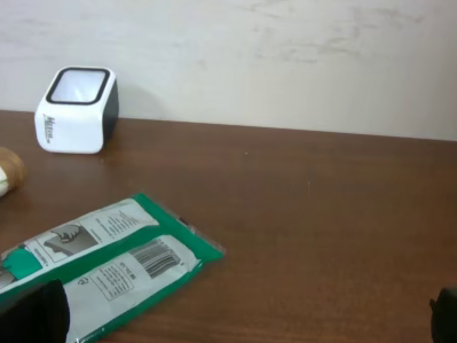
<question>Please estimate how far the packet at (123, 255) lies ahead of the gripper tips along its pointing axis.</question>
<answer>Roughly 18.8cm.</answer>
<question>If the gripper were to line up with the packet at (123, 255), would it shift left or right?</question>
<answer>Left, judging by the image.</answer>
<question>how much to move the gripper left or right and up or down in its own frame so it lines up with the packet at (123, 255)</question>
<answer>Go 10.3cm left and 12.9cm down.</answer>
